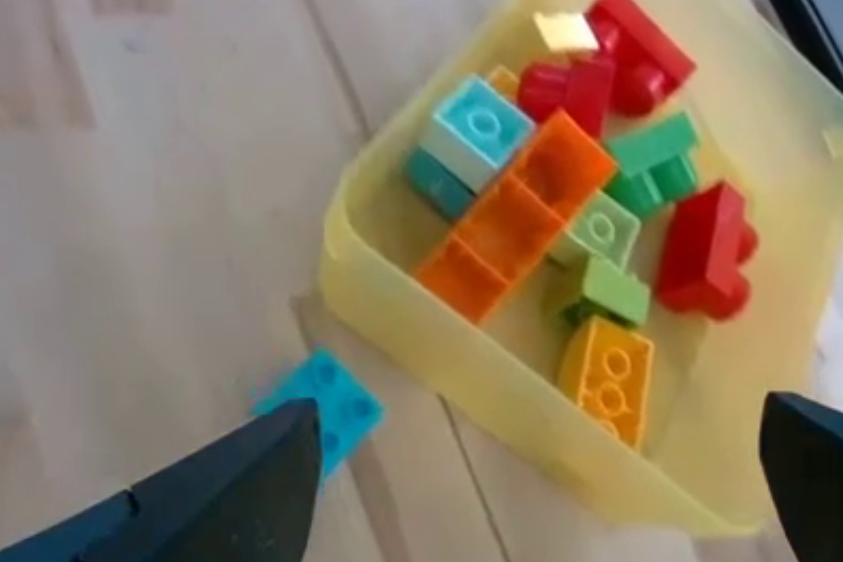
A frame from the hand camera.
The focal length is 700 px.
- If a flashlight at the green block at <596, 289> were aimed straight at the blue block at <321, 381>, which way across the photo would its beam point, left or right?
= left
- In the image, which direction should the green block at <596, 289> be nudged to increase its distance from the blue block at <321, 381>, right or left?
= right
- The orange block at <607, 362> would end up on which side, left or right, if the picture were turned through 360°?
= right
